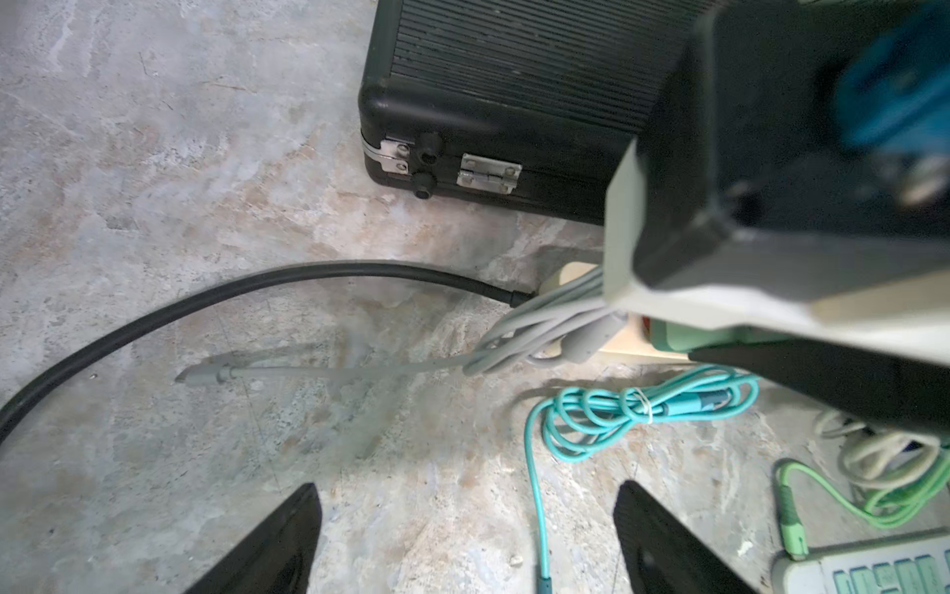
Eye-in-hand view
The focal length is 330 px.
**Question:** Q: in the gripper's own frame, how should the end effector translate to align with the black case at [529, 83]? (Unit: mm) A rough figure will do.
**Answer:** right: 31 mm, up: 105 mm

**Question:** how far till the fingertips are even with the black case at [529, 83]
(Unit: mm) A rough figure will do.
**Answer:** around 138 mm

